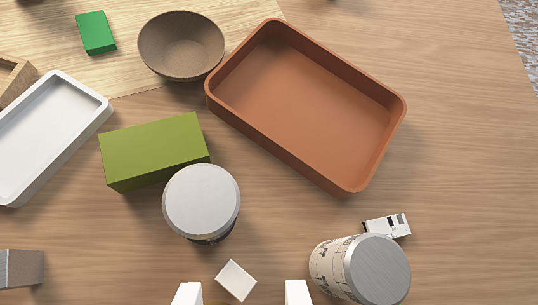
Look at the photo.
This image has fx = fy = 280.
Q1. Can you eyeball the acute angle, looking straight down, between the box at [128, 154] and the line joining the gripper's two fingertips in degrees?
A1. About 19 degrees.

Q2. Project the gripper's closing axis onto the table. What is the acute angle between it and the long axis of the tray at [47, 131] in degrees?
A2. About 59 degrees.

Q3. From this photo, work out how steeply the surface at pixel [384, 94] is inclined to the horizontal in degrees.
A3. About 90 degrees.

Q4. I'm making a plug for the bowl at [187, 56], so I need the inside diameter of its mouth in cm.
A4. About 12 cm.

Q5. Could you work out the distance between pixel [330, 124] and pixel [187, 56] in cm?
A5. About 25 cm.

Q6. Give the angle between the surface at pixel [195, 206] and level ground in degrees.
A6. About 0 degrees.

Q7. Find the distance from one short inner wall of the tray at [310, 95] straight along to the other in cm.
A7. About 26 cm.

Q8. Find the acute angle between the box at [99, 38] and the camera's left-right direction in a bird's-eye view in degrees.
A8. About 65 degrees.

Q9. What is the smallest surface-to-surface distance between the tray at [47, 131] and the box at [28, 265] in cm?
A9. About 6 cm.

